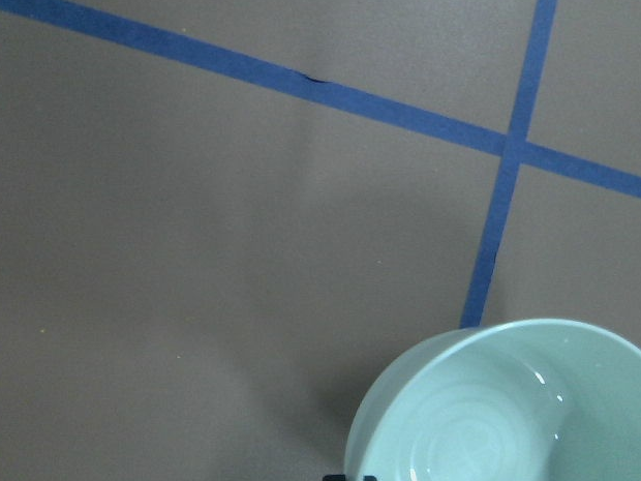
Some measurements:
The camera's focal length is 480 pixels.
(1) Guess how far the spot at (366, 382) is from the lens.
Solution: Roughly 21 cm.
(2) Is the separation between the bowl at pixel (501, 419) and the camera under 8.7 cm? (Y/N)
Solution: N.
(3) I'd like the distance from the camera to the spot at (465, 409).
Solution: Roughly 20 cm.
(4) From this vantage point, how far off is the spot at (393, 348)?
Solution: Roughly 21 cm.
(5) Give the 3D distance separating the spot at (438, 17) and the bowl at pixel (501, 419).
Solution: Roughly 17 cm.
